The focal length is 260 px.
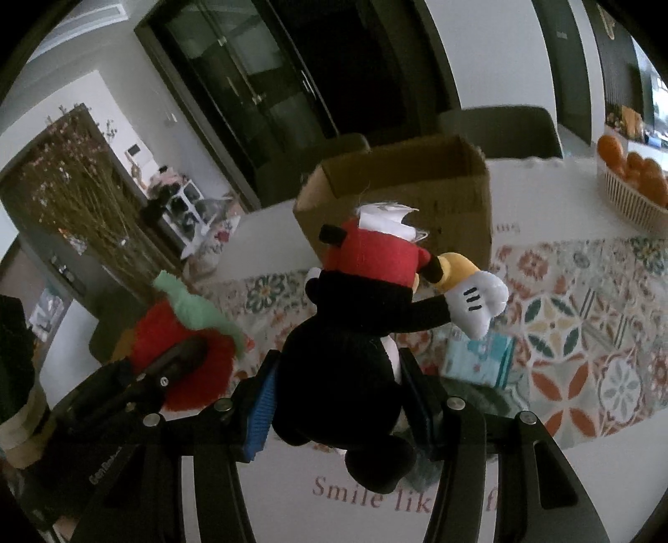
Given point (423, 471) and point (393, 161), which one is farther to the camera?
point (393, 161)

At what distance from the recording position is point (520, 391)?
20.5 centimetres

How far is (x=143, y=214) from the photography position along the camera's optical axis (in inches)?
60.06

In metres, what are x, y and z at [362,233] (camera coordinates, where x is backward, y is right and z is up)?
(-0.098, 0.009, 0.021)

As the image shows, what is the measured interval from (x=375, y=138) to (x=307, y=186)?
1321 millimetres

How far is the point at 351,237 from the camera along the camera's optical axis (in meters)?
0.10

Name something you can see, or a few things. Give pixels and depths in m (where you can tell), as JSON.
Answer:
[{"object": "patterned tile-print runner", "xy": [585, 318]}, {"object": "light blue packet", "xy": [480, 359], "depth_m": 0.211}]

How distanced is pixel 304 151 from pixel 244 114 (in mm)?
1129

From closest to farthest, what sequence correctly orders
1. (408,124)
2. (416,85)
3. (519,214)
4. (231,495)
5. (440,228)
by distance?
1. (231,495)
2. (440,228)
3. (519,214)
4. (416,85)
5. (408,124)

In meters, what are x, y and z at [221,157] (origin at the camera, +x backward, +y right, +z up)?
(-1.475, -0.802, 0.897)

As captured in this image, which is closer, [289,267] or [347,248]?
[347,248]

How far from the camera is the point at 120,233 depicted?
0.36 metres

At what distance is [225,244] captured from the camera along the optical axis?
2.161ft

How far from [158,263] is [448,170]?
1.879 ft

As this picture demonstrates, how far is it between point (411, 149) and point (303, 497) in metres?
0.48

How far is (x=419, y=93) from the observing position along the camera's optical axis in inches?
43.26

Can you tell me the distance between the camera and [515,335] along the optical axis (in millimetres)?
244

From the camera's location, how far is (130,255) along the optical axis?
0.39m
